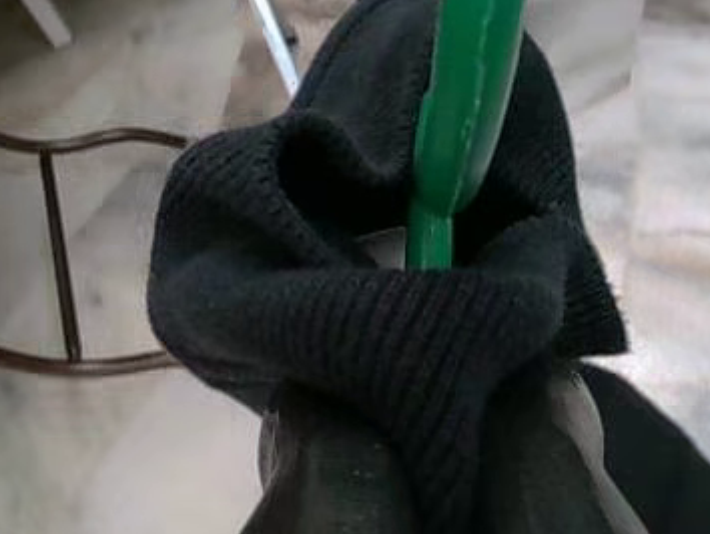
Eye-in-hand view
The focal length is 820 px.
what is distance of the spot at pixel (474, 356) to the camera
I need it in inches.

about 2.5 inches

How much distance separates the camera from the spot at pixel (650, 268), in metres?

about 0.890 metres

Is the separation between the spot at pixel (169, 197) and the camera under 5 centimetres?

no

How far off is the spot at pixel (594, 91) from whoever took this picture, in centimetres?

about 106.4 centimetres

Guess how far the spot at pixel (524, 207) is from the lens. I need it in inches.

about 3.9 inches

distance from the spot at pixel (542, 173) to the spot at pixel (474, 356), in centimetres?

about 4.3 centimetres

